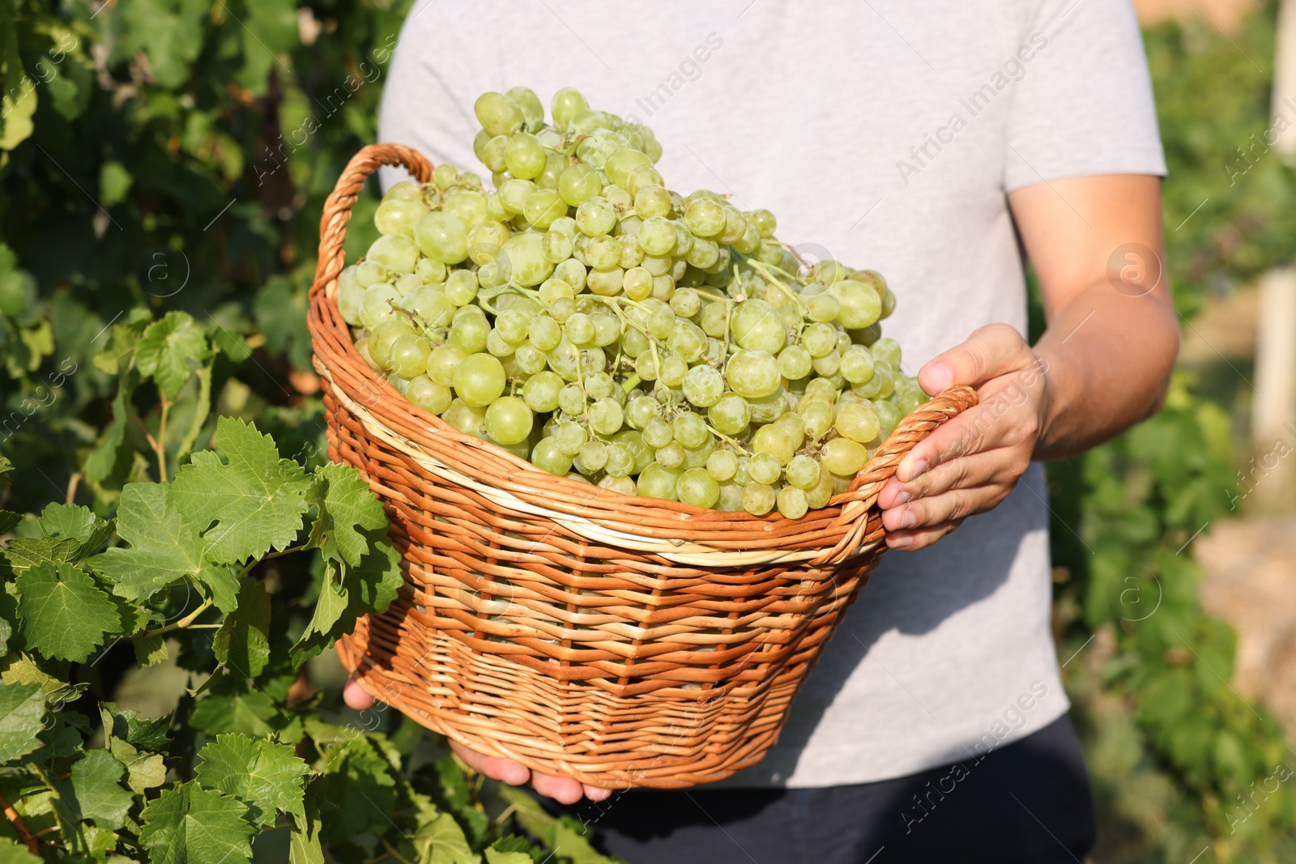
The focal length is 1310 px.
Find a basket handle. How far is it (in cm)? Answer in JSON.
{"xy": [892, 461], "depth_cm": 71.6}
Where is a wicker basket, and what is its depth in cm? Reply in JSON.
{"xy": [580, 585], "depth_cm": 71.1}
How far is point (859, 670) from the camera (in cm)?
96.5
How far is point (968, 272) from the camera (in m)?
0.972
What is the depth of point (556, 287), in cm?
76.2
